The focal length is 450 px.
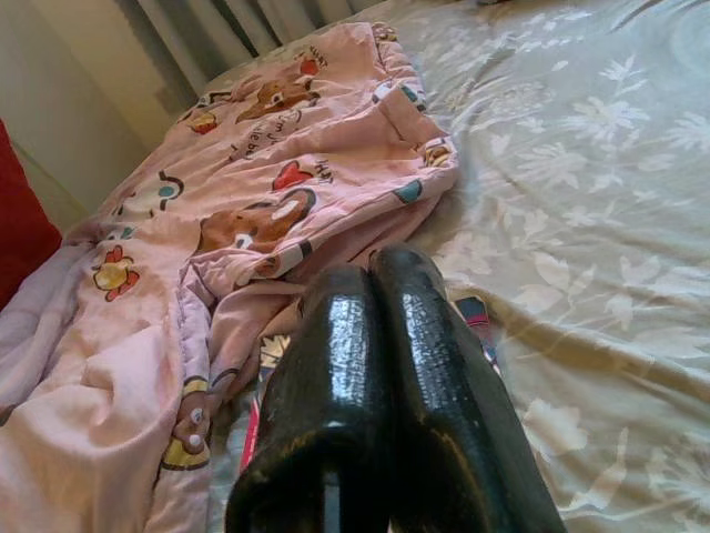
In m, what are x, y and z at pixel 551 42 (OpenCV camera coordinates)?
(0.302, -0.337, 0.668)

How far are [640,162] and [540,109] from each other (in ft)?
0.551

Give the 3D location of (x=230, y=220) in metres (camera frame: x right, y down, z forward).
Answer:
(-0.165, -0.058, 0.592)

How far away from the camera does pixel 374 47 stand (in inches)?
31.64

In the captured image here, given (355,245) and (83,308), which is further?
(83,308)

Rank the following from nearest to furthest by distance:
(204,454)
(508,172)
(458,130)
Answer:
(204,454) → (508,172) → (458,130)

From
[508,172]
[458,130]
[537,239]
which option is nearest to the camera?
[537,239]

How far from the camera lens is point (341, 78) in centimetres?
84.7

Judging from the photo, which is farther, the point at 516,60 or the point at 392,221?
the point at 516,60

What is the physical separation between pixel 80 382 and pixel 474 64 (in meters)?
0.692

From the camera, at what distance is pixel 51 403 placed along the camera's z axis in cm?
36.7

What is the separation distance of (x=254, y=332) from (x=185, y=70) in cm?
117.8

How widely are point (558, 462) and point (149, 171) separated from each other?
83.6 centimetres

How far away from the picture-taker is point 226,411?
0.384 metres

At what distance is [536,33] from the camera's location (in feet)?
2.321

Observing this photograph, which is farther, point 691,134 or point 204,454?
point 691,134

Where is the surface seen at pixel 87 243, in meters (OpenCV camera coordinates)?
(-0.477, -0.037, 0.790)

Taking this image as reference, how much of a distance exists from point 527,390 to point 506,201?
0.219m

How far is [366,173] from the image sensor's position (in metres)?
0.567

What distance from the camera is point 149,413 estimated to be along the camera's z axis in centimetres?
32.9

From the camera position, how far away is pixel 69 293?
62.5cm

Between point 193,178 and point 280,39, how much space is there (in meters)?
0.732

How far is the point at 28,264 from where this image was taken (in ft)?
2.393
